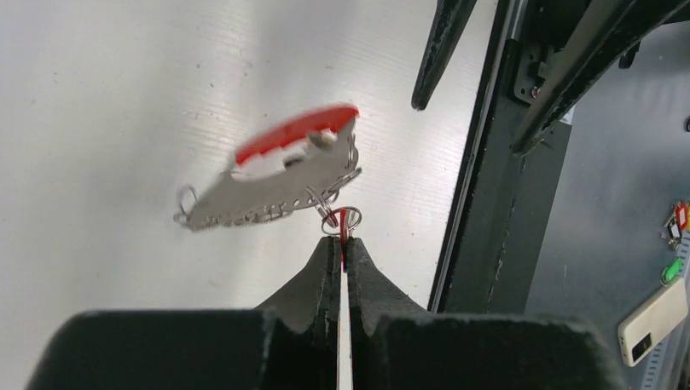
What is the depth separation between the spot at (6, 215) and the spot at (463, 157), the farther of the two?
[a] 21.4cm
[b] 14.9cm
Answer: [b] 14.9cm
Which one is closer to the lens, the spot at (464, 156) or the spot at (191, 163), in this image?
[a] the spot at (464, 156)
[b] the spot at (191, 163)
Answer: [b] the spot at (191, 163)
In this picture, how far from the camera is the spot at (672, 172)?
[a] 56.7cm
[b] 34.2cm
[c] 155.8cm
[d] 94.0cm
Answer: [a] 56.7cm
